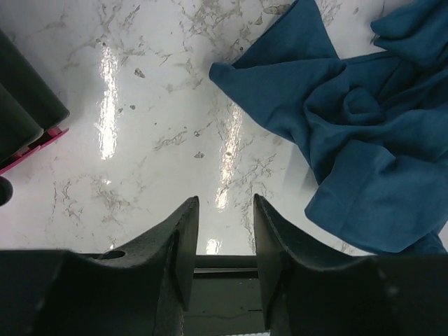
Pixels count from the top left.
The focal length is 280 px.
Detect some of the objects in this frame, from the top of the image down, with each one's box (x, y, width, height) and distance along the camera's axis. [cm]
- blue cloth: [209, 0, 239, 254], 26.5 cm
- dark green cylinder: [0, 31, 69, 100], 21.0 cm
- dark green cylinder: [0, 84, 43, 79], 17.3 cm

